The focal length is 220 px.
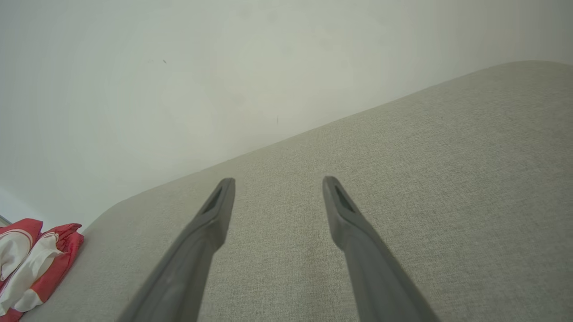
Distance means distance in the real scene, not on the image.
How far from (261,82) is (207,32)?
16.1cm

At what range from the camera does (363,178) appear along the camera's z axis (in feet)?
0.834

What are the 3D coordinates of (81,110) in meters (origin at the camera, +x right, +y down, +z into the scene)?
(-0.606, -0.199, 0.621)

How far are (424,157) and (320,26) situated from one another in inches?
15.36

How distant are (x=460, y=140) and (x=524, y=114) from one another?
0.262 ft

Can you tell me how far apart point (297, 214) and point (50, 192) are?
1.087 meters

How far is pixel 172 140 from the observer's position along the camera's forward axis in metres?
0.651

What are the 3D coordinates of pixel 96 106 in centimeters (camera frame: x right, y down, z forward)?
(-54.8, -20.6, 61.1)

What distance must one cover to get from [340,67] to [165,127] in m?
0.505

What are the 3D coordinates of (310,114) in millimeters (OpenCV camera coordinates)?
(60, -167, 577)

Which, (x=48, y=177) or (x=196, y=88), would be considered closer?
(x=196, y=88)

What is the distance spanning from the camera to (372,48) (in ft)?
1.590

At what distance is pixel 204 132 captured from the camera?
0.628 metres

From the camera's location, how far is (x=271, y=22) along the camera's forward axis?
1.554ft

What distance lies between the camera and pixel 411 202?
0.205m

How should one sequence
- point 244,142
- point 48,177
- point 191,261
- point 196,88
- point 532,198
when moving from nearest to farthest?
1. point 191,261
2. point 532,198
3. point 196,88
4. point 244,142
5. point 48,177

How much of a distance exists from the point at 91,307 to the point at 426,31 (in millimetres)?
769

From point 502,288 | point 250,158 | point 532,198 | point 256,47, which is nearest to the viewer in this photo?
point 502,288

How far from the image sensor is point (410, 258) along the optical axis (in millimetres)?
170

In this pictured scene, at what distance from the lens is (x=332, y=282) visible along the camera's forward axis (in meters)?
0.181

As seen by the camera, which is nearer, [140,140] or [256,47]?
[256,47]

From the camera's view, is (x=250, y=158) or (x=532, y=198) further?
(x=250, y=158)

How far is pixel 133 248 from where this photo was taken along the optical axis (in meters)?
0.343
